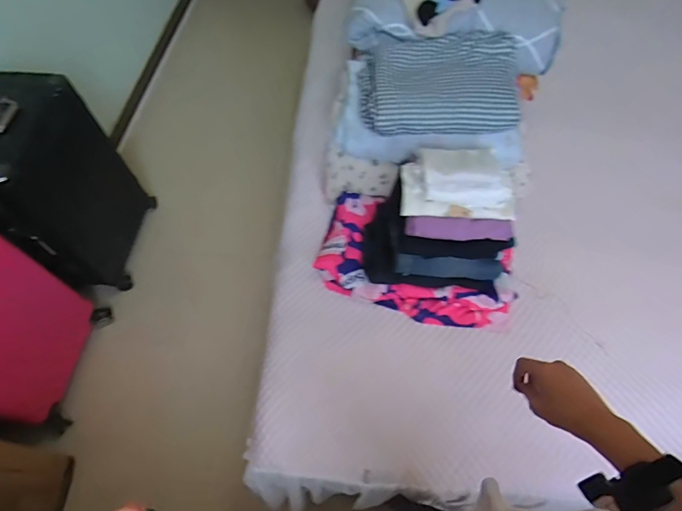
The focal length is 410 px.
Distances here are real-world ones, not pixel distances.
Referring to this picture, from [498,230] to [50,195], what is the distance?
1.188m

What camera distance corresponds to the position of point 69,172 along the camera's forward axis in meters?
1.185

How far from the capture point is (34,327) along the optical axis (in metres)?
1.191

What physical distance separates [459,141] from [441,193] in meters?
0.185

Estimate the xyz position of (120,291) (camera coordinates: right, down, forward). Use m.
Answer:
(-0.797, 0.132, 1.487)

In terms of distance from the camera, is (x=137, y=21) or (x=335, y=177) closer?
(x=335, y=177)

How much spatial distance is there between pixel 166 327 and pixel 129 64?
119.3 cm

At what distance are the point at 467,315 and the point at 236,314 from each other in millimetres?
953

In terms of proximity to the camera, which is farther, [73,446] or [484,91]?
[73,446]

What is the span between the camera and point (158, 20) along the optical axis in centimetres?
198.0

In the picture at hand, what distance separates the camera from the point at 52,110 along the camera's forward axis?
1116mm

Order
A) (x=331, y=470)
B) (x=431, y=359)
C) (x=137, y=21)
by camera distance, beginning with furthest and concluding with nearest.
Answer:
(x=137, y=21) > (x=431, y=359) > (x=331, y=470)

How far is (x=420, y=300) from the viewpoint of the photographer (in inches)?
40.22

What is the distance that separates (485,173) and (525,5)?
0.524 meters

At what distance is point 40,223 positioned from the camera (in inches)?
45.64

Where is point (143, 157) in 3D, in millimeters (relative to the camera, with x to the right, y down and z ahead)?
(-808, -400, 1678)

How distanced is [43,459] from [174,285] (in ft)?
2.149

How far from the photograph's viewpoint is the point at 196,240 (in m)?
1.577

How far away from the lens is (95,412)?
135.4 centimetres

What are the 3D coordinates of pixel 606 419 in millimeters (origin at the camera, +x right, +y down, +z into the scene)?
(296, 183, 458)

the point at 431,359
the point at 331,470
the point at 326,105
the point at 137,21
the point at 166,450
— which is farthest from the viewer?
the point at 137,21

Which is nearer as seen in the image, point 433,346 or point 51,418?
point 433,346

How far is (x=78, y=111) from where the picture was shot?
1.201m
